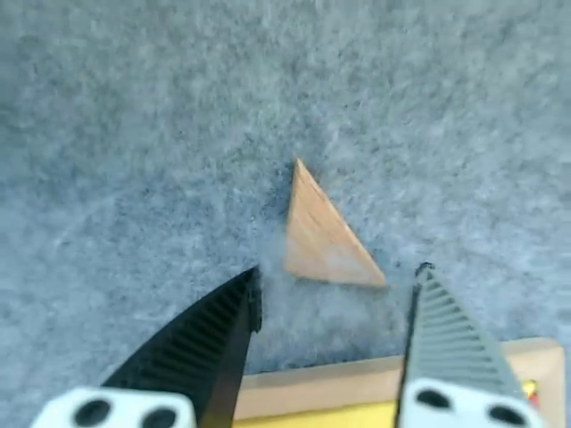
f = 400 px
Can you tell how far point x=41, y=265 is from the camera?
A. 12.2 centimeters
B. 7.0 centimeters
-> A. 12.2 centimeters
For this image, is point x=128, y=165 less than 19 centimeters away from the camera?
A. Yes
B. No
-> A. Yes
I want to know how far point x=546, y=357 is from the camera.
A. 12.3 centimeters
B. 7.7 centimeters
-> A. 12.3 centimeters
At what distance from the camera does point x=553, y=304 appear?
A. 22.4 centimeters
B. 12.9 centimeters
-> B. 12.9 centimeters
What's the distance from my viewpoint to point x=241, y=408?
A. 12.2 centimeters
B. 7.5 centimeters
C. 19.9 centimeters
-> A. 12.2 centimeters
